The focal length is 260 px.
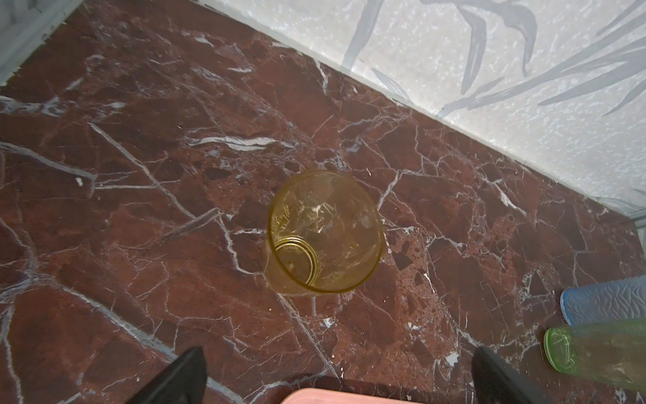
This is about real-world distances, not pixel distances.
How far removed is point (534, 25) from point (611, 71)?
0.16m

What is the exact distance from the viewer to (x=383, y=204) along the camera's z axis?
376 mm

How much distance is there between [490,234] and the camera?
1.382 ft

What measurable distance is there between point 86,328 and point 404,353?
0.31 meters

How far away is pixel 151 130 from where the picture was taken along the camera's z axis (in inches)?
12.39

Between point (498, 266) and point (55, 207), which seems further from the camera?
point (498, 266)

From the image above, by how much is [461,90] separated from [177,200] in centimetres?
47.7

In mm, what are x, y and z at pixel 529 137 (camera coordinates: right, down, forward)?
(419, -123, 510)

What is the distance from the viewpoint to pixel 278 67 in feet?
1.34

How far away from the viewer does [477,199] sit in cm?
44.1

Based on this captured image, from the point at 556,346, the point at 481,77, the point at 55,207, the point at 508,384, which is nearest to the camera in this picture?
the point at 508,384

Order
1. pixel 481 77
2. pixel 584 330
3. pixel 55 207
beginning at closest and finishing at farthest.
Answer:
pixel 55 207 < pixel 584 330 < pixel 481 77

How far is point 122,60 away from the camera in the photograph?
0.34m

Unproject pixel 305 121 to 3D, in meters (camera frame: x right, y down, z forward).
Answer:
(-0.023, -0.107, 0.386)

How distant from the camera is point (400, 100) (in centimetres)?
47.1

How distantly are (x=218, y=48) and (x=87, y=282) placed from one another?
306mm

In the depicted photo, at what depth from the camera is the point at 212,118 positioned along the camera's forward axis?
13.52 inches

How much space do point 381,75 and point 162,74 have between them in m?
0.33

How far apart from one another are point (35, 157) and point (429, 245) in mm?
451

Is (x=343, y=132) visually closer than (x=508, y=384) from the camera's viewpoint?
No

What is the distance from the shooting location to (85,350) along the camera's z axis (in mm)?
229

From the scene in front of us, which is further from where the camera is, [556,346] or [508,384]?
[556,346]

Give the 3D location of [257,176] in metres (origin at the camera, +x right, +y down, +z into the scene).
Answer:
(-0.078, -0.028, 0.333)
